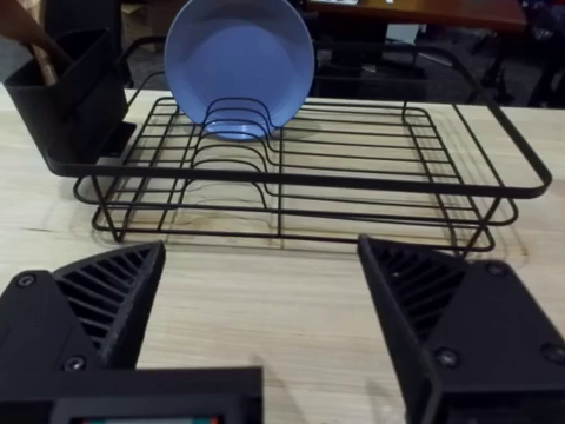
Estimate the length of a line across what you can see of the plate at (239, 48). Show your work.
Real span ≈ 17.5 cm
Edges: (165, 70), (313, 70)
Apparent span = 313 - 165 = 148 px
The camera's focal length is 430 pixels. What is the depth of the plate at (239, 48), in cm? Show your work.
Depth = focal length · real span / apparent span = 430 · 17.5 / 148 = 50.8 cm
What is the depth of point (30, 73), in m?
0.408
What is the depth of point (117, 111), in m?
0.493
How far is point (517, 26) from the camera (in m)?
1.288
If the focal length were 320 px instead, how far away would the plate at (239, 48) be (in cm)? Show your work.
Depth = focal length · real span / apparent span = 320 · 17.5 / 148 = 37.8 cm
